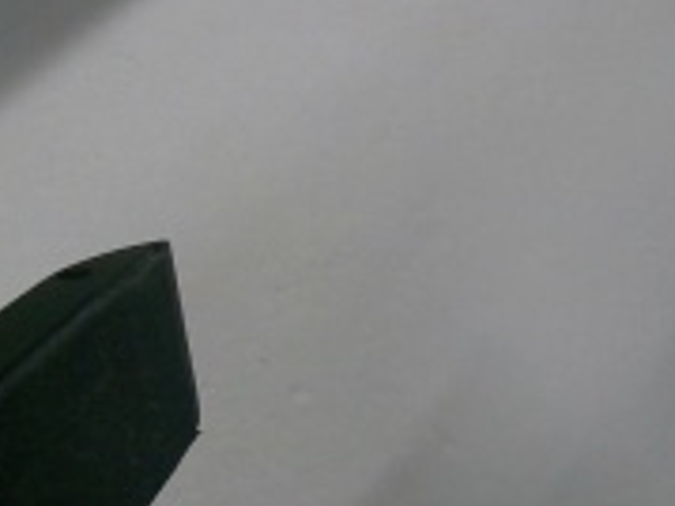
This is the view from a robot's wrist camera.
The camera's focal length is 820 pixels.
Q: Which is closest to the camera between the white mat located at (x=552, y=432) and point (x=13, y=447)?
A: Point (x=13, y=447)
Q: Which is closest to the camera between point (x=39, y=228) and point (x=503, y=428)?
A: Point (x=503, y=428)
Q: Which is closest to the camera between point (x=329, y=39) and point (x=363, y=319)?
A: Point (x=363, y=319)
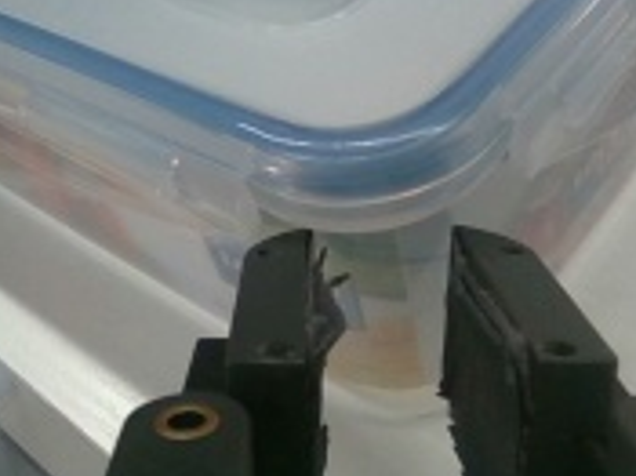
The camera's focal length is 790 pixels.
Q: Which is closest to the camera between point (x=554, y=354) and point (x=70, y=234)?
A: Point (x=554, y=354)
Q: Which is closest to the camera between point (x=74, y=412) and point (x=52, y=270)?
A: Point (x=74, y=412)
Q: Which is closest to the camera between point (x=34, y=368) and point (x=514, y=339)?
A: Point (x=514, y=339)
